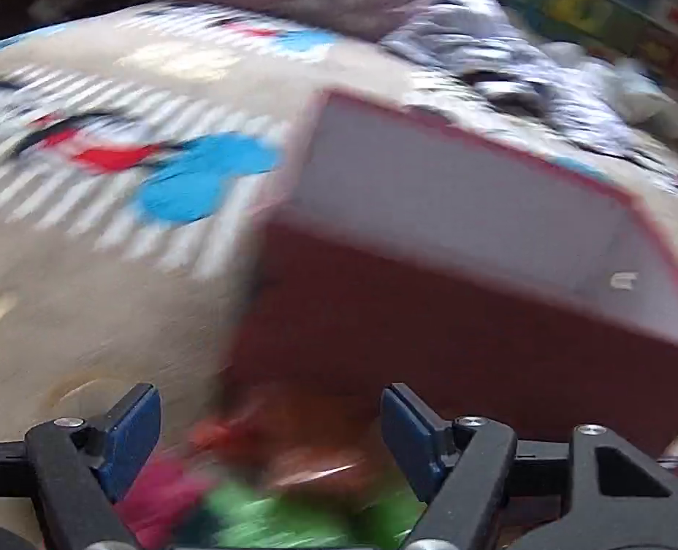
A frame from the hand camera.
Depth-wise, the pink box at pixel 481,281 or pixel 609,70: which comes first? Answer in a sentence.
The pink box at pixel 481,281 is closer.
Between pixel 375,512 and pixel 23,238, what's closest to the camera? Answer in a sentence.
I'd say pixel 375,512.
